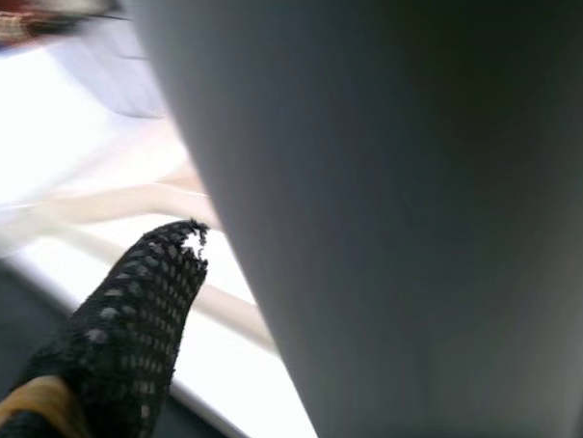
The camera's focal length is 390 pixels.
Tell me how far into the scene point (107, 360) sits, measured from the camera. Use a full sentence.
=> From where the picture was taken, point (107, 360) is about 0.061 metres away.
I'd like the distance from the camera to point (195, 159). Use a full sentence.
=> Point (195, 159) sits 0.061 metres from the camera.
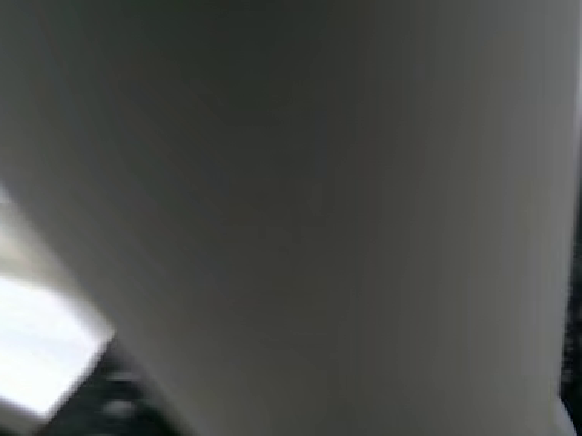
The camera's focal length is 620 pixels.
Tell me how far into the scene point (478, 20) sits, measured from the camera. Use a full sentence.
=> From where the picture was taken, point (478, 20) is about 0.050 metres away.
I'd like the distance from the camera to point (52, 163). Use a full sentence.
=> Point (52, 163) sits 0.057 metres from the camera.
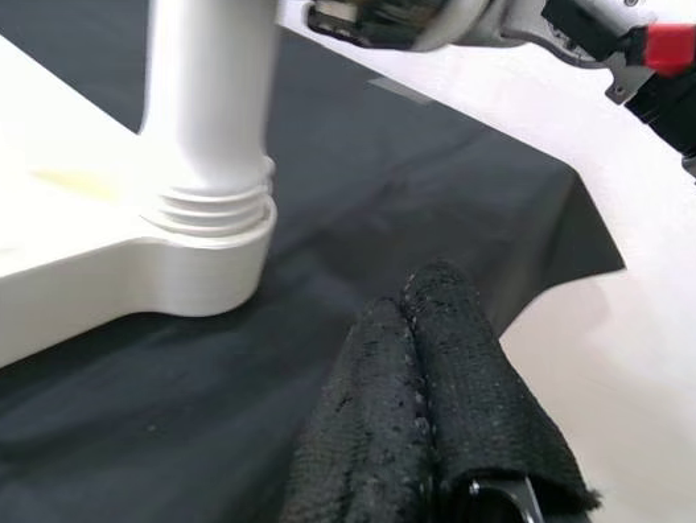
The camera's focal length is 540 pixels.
Tell me how far into the scene point (37, 398) sits, measured from the camera. Use a full sentence.
=> From where the picture was taken, point (37, 398) is about 0.217 metres away.
I'd like the distance from the camera to point (402, 32). Use a full sentence.
=> Point (402, 32) sits 0.214 metres from the camera.
